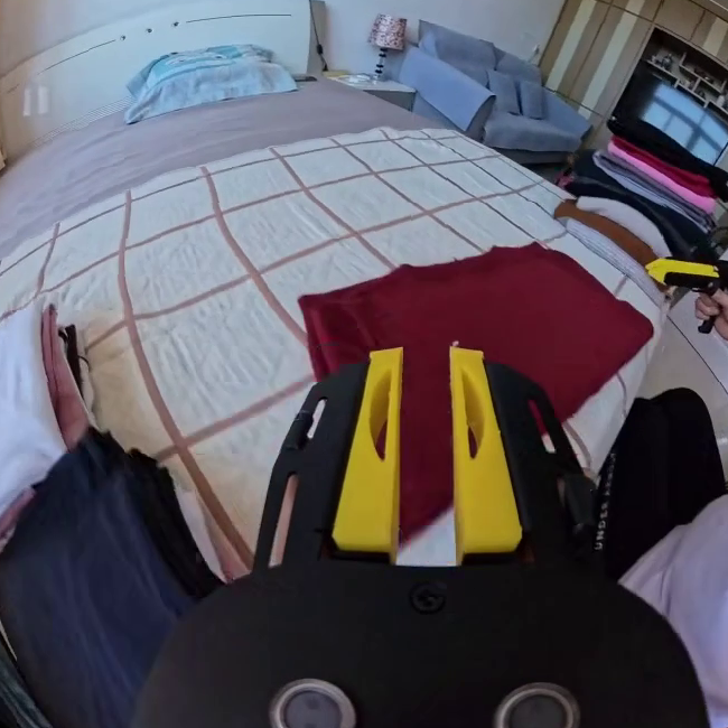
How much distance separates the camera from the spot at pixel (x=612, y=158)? The camera is 484 millimetres from the spot at pixel (x=612, y=158).
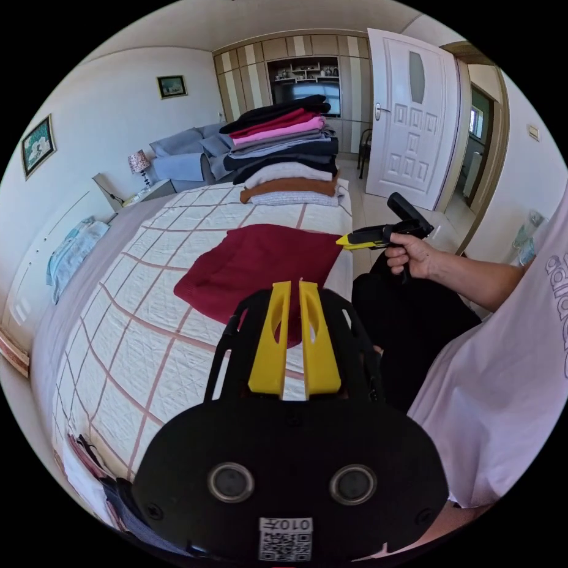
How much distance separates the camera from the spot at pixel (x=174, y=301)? The camera is 417 millimetres from the spot at pixel (x=174, y=301).
